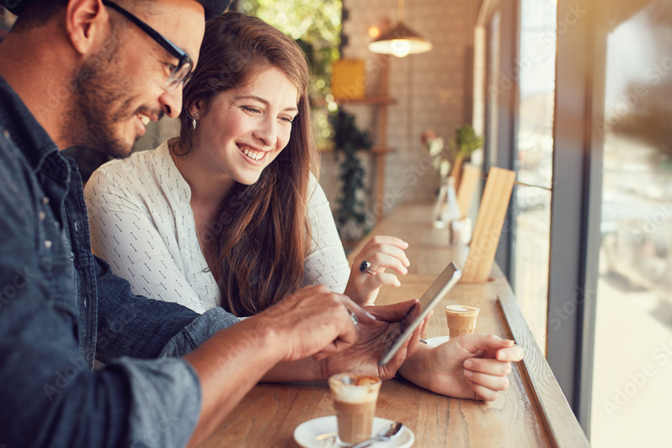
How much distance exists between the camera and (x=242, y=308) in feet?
6.09

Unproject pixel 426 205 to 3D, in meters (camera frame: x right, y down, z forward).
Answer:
(0.91, -0.19, 6.35)

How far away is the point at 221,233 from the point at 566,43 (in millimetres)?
1297

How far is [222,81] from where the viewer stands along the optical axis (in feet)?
5.80

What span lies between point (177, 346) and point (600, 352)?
4.83 feet

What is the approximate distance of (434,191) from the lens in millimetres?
6978

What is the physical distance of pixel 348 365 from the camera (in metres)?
1.28

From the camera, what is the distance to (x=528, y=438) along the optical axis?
1049mm

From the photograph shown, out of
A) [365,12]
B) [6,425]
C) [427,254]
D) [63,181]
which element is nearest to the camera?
[6,425]

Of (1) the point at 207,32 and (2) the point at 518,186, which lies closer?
(1) the point at 207,32

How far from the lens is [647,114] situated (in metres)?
1.73

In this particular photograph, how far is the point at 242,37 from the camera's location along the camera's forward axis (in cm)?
178

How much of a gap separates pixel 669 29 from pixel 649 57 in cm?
15

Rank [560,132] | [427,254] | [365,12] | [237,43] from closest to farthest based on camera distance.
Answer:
[237,43]
[560,132]
[427,254]
[365,12]

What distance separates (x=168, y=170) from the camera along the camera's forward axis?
1798 mm

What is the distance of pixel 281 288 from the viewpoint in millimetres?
1879

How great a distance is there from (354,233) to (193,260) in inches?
224

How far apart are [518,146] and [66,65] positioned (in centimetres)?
359

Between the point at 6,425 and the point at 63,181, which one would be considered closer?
the point at 6,425

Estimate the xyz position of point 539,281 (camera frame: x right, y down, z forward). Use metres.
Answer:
(0.91, 0.26, 2.87)

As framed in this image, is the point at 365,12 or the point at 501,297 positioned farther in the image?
the point at 365,12

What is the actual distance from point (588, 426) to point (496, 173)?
91cm

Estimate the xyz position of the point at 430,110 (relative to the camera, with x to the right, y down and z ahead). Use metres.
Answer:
(1.09, -1.31, 7.29)
